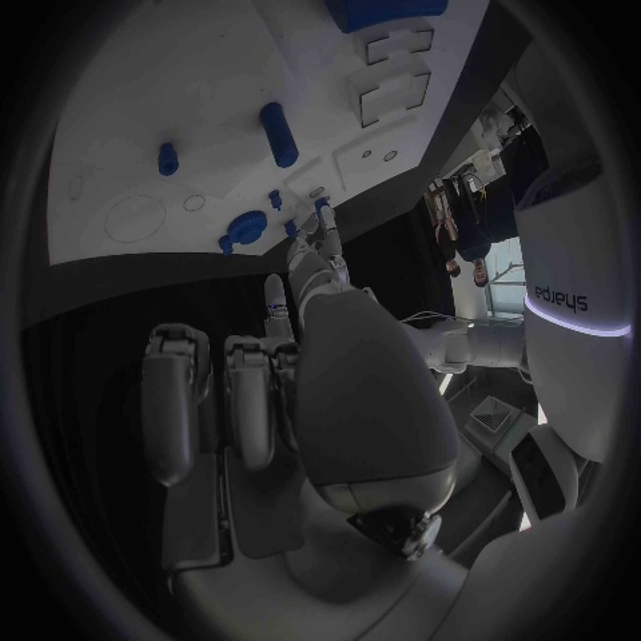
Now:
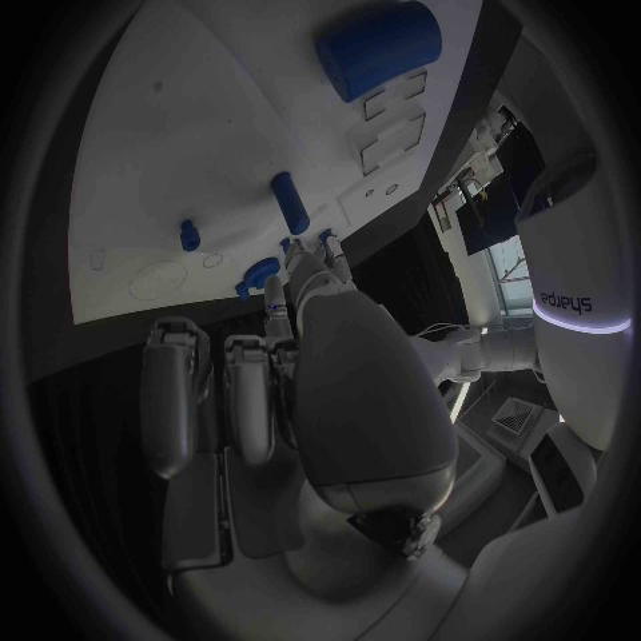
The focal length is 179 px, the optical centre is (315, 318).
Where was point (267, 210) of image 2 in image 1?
[255, 146]
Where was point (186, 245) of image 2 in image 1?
[163, 167]
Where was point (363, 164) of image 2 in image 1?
[362, 114]
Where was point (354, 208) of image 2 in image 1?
[349, 169]
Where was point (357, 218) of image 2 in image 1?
[352, 182]
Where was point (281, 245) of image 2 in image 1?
[269, 198]
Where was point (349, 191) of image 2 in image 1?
[345, 147]
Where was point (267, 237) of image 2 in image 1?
[254, 182]
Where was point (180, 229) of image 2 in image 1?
[159, 151]
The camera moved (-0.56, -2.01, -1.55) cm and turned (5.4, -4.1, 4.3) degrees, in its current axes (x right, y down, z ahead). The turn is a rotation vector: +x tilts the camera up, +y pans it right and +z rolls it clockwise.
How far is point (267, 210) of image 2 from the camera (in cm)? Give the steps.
Match in image 1: (255, 146)
Lens distortion: too large to triangulate
Depth ~ 14.1 cm
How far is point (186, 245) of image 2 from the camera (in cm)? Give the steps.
Match in image 1: (163, 167)
Lens distortion: too large to triangulate
Depth ~ 9.6 cm
